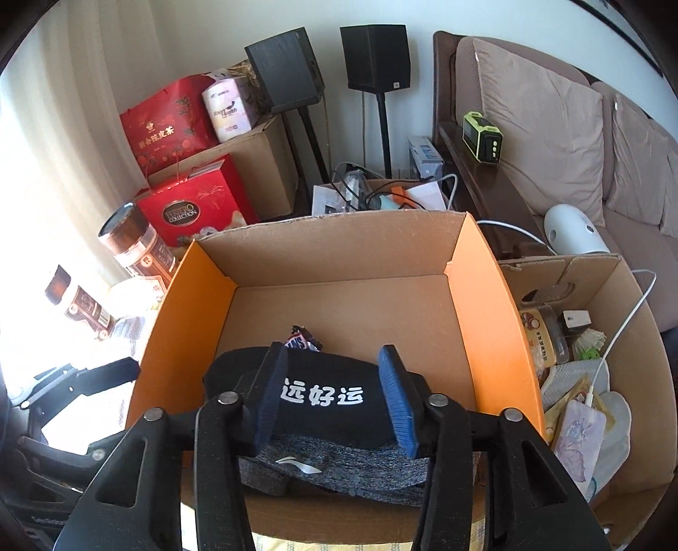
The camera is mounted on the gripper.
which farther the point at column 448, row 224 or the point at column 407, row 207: point at column 407, row 207
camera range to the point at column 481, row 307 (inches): 8
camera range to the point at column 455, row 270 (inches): 10
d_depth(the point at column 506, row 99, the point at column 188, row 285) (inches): 8
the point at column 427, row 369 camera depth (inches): 9
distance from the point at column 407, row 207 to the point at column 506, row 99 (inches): 18
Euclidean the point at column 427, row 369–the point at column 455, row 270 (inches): 4
